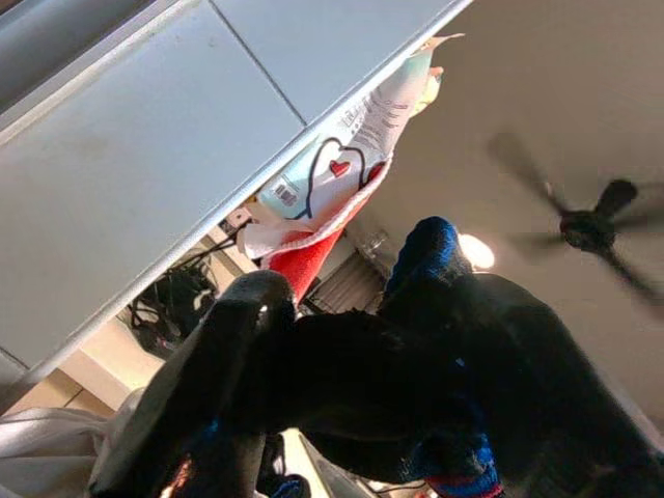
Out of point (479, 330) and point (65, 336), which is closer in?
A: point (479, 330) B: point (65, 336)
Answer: A
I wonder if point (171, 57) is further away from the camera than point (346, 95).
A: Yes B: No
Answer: B
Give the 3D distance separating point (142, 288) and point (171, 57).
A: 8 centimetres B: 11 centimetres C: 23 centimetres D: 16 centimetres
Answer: D
